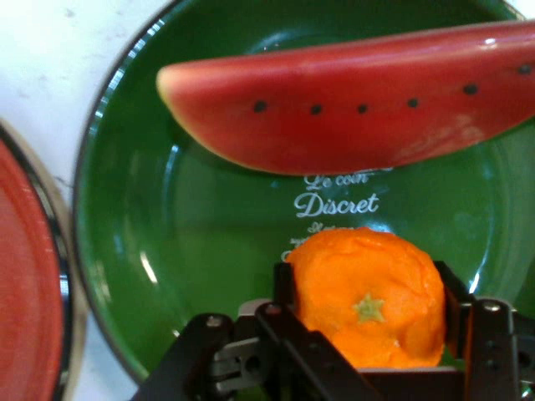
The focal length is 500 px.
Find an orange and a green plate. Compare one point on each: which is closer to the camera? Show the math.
Orange: at (370, 290), depth ~ 16.3 cm
Green plate: at (182, 231), depth ~ 24.4 cm
Compare the depths: 16.3 < 24.4
Answer: orange
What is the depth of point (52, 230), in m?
0.220
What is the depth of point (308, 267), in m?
0.173
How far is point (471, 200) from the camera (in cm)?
23.8
